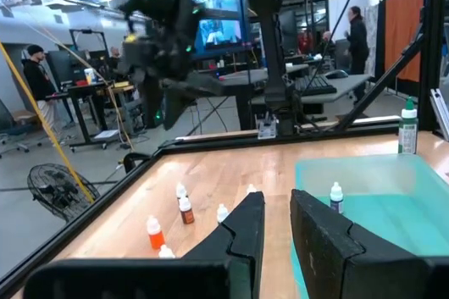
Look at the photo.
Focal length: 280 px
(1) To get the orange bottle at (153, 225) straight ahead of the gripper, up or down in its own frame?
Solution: It's down.
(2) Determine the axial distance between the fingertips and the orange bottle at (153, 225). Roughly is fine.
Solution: The orange bottle at (153, 225) is 9 inches ahead.
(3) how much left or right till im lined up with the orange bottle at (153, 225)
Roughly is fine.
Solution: 6 inches left.
